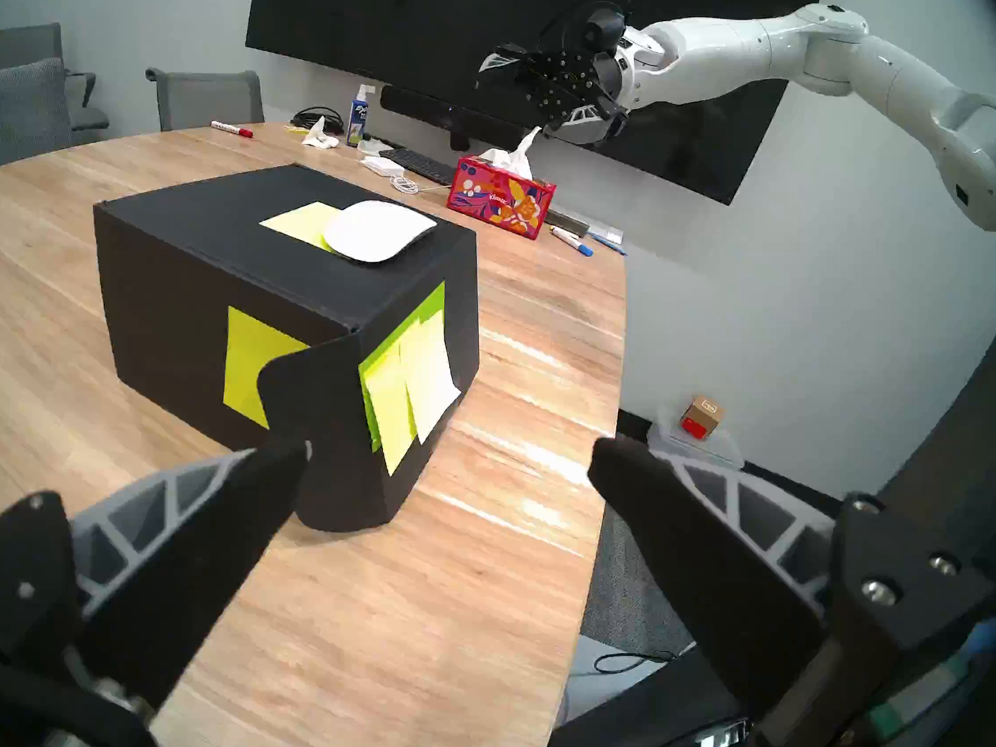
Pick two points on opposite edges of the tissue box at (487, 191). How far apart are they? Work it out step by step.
Real size ≈ 22.5 cm
Endpoints: (454, 180), (546, 213)
Apparent size = √((546 - 454)² + (213 - 180)²) = 98 px
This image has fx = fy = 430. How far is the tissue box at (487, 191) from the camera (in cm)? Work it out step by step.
Distance from the camera = focal length · real size / apparent size = 430 · 22.5 / 98 = 98.7 cm
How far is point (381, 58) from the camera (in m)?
1.245
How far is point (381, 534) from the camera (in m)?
0.295
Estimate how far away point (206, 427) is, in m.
0.310
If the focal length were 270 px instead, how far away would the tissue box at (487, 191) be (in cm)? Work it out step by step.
Distance from the camera = focal length · real size / apparent size = 270 · 22.5 / 98 = 62.0 cm
